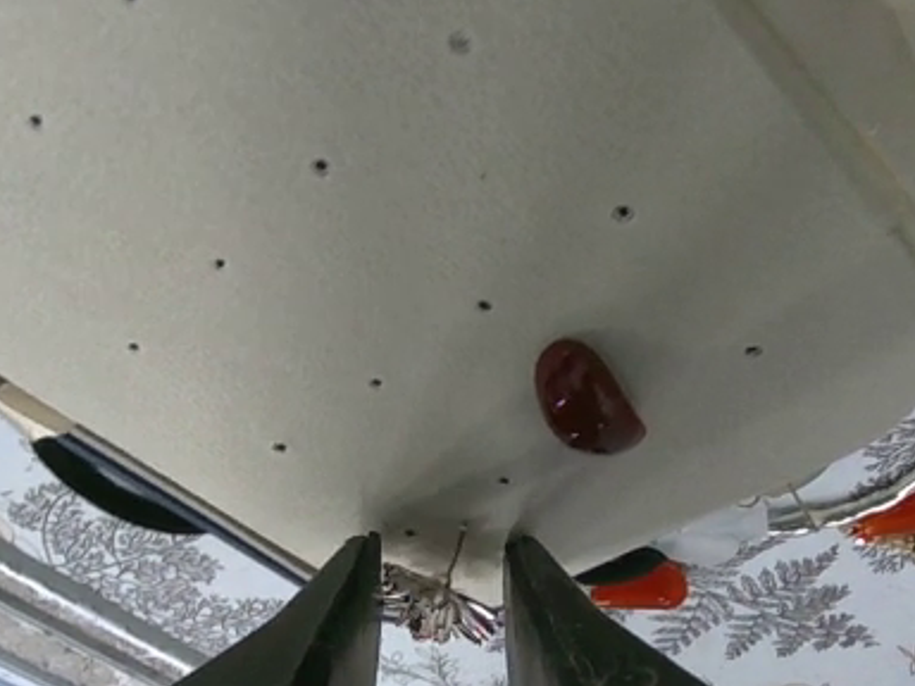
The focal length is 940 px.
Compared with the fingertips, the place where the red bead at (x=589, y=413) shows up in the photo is higher.
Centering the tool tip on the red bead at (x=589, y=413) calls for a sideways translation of 1.9 cm to the right.
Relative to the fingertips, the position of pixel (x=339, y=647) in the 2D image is lower.
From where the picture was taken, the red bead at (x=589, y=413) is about 11.7 cm away.
